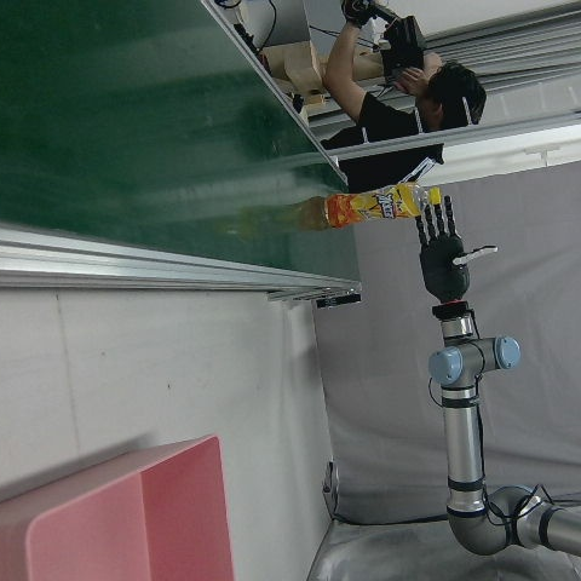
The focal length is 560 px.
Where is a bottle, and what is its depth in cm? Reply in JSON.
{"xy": [367, 205], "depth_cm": 115.4}
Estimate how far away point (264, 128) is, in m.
0.69
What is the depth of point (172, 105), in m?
0.43
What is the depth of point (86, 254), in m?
0.30
